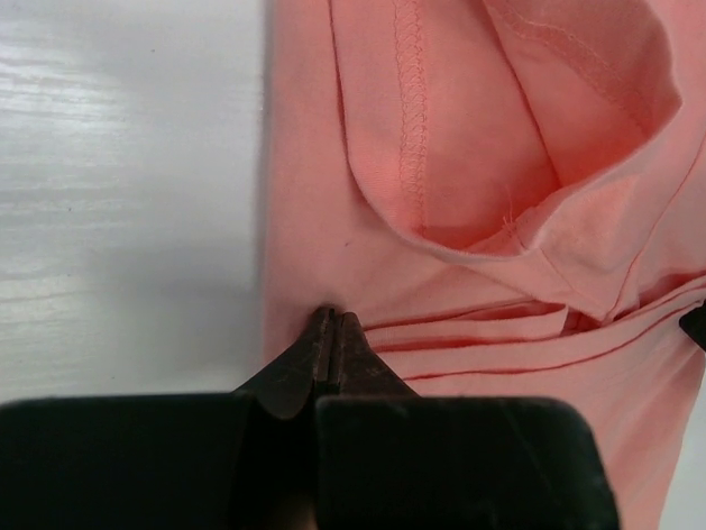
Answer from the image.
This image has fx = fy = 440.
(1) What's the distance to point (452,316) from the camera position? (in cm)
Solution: around 16.8 centimetres
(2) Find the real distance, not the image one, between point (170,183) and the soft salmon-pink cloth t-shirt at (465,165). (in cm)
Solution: around 9.5 centimetres
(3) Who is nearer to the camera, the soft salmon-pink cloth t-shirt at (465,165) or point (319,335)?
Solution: point (319,335)
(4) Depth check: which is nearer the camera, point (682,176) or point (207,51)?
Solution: point (207,51)
